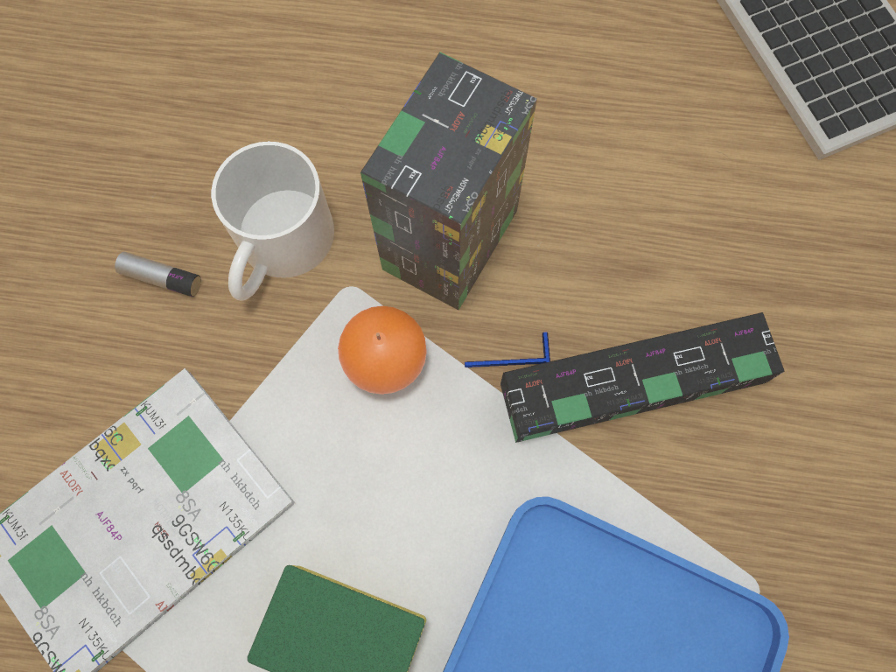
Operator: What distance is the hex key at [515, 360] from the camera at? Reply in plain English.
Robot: Close to 24.6 inches.
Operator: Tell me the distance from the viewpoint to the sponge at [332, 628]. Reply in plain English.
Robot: Maybe 21.1 inches.
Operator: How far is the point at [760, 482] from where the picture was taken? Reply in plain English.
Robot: I'd say 23.7 inches.
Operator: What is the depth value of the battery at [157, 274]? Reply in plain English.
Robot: It's roughly 24.9 inches from the lens.
